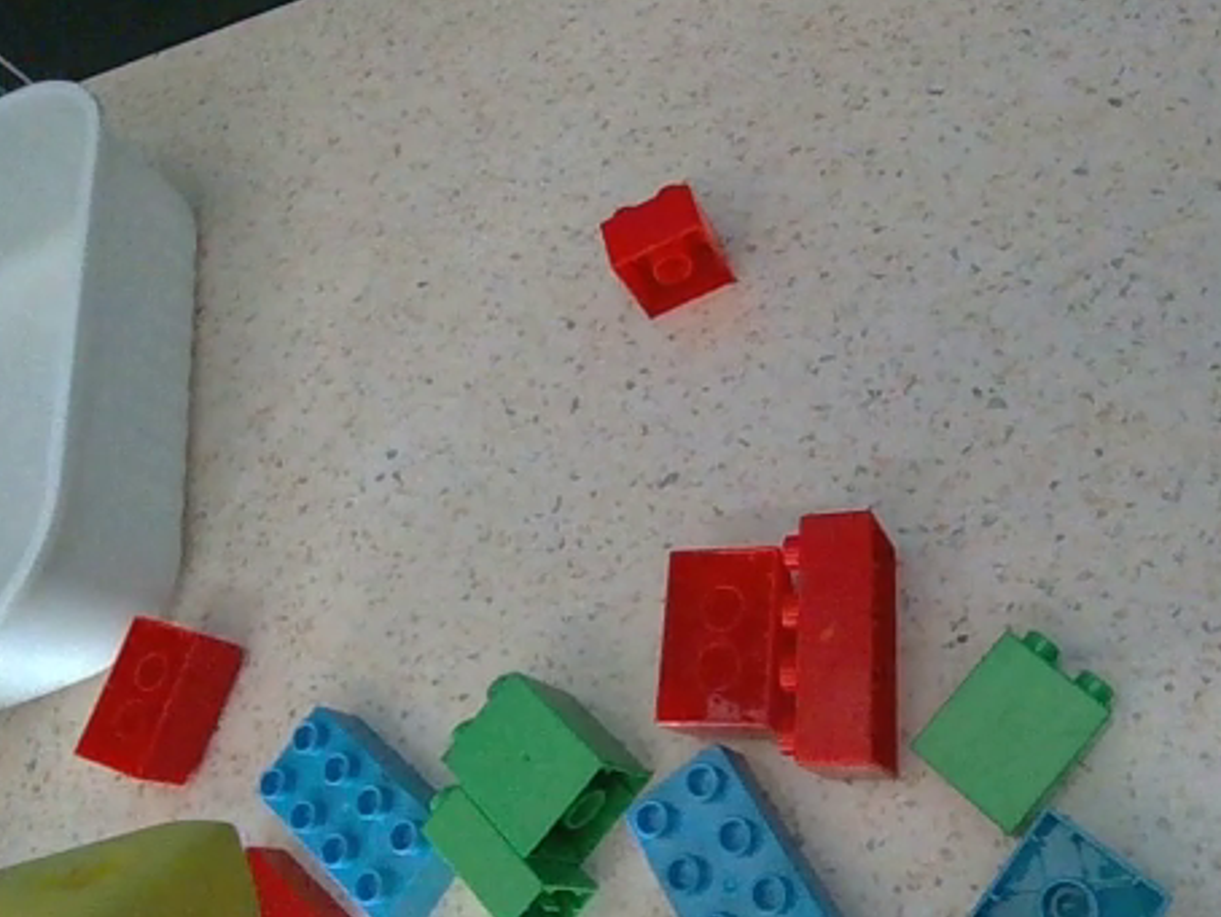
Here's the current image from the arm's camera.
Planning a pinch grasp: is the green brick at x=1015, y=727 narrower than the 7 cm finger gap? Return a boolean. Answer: True
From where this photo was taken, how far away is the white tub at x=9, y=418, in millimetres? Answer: 438 mm
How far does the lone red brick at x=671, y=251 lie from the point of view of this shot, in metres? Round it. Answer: 0.33 m
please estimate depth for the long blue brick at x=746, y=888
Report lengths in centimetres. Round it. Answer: 26 cm
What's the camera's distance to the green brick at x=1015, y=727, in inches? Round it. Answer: 10 in
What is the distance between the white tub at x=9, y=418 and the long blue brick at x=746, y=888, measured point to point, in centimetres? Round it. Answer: 38 cm
